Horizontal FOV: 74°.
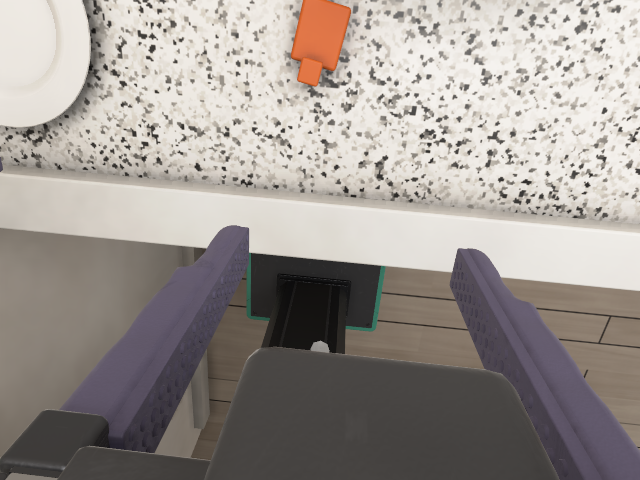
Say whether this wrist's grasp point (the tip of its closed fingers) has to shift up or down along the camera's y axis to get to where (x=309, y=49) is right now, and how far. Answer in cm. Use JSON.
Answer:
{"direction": "up", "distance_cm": 16.6}

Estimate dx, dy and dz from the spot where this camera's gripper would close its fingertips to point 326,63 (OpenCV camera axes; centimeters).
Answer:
(-0.7, -15.6, 18.8)

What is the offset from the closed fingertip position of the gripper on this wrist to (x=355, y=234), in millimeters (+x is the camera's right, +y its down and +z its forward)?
(22, -12, 238)

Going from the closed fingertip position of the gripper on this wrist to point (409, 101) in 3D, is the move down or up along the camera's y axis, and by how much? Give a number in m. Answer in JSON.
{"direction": "up", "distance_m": 0.132}

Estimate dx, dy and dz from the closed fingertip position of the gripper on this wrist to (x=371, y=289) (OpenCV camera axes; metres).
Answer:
(0.136, 0.136, 1.046)

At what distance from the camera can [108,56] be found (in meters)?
0.384

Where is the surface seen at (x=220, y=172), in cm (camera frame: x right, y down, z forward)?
(-9.9, -6.7, 42.1)

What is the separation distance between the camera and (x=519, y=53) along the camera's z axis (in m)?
0.359

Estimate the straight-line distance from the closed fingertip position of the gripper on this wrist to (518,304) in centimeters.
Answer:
6.5

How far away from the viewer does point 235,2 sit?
0.358 metres

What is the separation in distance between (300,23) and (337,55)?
0.128ft

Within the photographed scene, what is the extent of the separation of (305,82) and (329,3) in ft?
0.206

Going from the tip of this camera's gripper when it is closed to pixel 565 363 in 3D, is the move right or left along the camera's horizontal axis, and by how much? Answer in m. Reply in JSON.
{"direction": "right", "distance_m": 0.047}

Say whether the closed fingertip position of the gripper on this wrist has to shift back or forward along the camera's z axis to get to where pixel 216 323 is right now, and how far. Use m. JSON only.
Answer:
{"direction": "back", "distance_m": 0.037}

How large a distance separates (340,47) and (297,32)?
3.7 centimetres

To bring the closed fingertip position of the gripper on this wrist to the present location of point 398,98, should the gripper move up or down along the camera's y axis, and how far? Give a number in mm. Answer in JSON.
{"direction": "up", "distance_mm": 134}

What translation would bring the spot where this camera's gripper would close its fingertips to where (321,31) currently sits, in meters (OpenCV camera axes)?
(-0.011, -0.178, 0.179)

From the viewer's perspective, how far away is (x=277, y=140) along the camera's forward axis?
404 mm

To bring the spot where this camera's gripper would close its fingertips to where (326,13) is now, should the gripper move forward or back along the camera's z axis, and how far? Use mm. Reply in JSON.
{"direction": "forward", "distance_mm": 173}

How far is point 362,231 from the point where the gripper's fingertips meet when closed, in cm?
23.8
